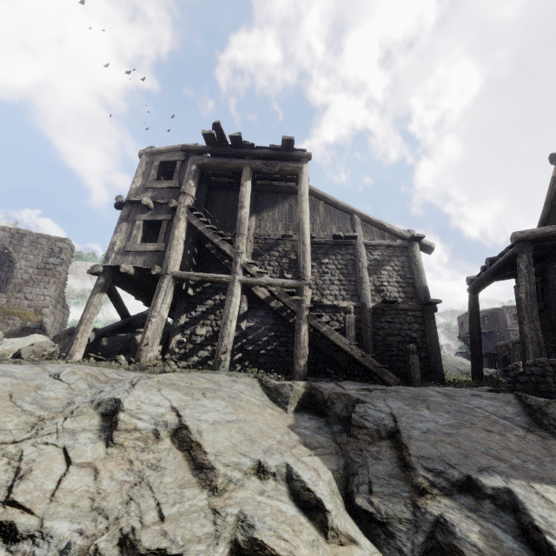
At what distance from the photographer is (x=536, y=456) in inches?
168

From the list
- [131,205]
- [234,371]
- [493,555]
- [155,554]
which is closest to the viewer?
[155,554]

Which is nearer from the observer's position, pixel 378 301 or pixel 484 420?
pixel 484 420

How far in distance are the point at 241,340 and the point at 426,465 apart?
24.3 feet

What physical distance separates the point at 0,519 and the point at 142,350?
5.48 metres

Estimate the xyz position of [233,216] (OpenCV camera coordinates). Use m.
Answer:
(-2.07, -2.83, 12.84)

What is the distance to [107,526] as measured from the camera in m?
3.13

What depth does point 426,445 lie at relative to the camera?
4656 mm

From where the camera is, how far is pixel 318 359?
10500 millimetres

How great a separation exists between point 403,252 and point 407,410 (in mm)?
8162

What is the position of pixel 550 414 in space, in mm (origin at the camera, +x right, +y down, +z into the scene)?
(4772, 2397, 4871)

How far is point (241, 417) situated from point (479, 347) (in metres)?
12.6

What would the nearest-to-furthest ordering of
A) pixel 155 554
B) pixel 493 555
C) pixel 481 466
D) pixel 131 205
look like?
1. pixel 155 554
2. pixel 493 555
3. pixel 481 466
4. pixel 131 205

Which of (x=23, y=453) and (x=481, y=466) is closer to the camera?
(x=23, y=453)

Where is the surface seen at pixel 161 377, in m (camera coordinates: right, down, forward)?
(-2.27, 1.93, 5.39)

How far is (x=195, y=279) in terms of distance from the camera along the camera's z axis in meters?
9.34

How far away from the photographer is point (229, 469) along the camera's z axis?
3.87m

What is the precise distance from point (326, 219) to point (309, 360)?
6350mm

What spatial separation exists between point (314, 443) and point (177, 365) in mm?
4224

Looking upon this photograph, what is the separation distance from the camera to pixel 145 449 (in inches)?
160

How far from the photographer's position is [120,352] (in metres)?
9.73

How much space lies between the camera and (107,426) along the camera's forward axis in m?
4.24

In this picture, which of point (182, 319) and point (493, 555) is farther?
point (182, 319)
